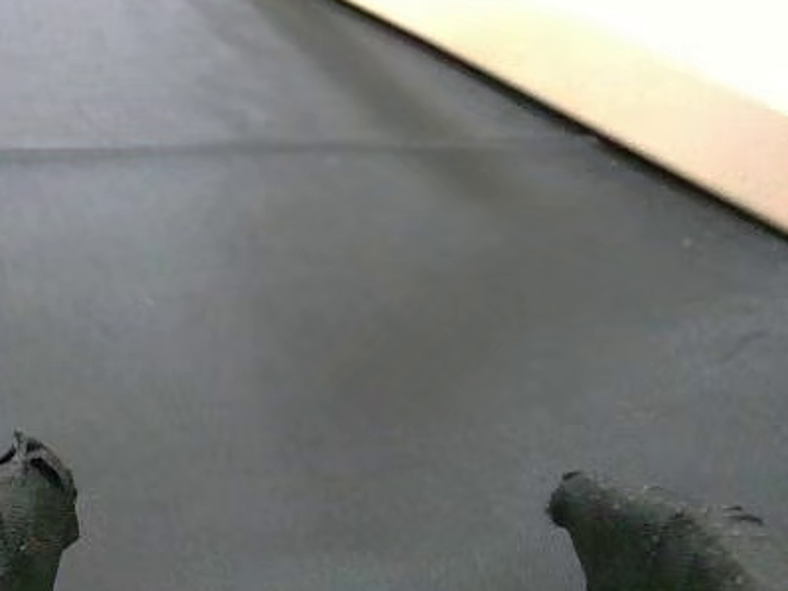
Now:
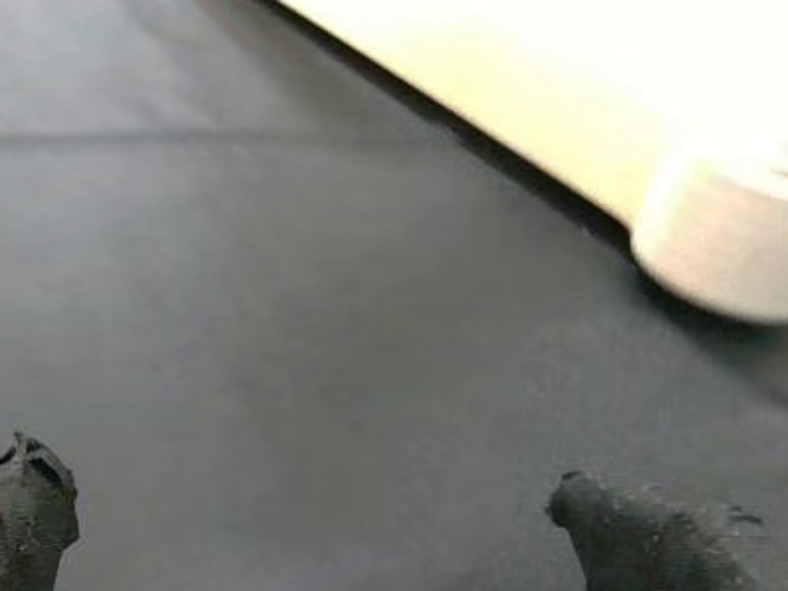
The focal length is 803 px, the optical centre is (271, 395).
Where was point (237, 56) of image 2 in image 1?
[318, 63]
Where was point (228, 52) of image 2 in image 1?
[308, 60]
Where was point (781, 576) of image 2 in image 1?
on the gripper
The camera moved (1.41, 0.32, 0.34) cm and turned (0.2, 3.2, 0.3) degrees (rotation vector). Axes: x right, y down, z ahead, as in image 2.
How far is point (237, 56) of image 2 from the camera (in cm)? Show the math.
In image 1: (318, 63)
Lens distortion: small
With the camera's turn undone = (318, 63) rotated by (-0.2, -3.2, -0.3) degrees = (271, 67)
Parallax in x = 271 − 237 = 34 px
Pixels from centre = 271 − 271 = 0 px
Depth = (focal length × move right − pixels from centre × move ahead) / parallax = (803 × 1.41 − 0 × 0.34) / 34 = (1132.23 − 0) / 34 = 1132.23 / 34 = 33.3 cm
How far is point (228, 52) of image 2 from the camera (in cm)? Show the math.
In image 1: (308, 60)
Lens distortion: small
With the camera's turn undone = (308, 60) rotated by (-0.2, -3.2, -0.3) degrees = (261, 64)
Parallax in x = 261 − 228 = 33 px
Pixels from centre = 261 − 271 = -10 px
Depth = (focal length × move right − pixels from centre × move ahead) / parallax = (803 × 1.41 − (-10) × 0.34) / 33 = (1132.23 − (-3.4)) / 33 = 1135.63 / 33 = 34.4 cm
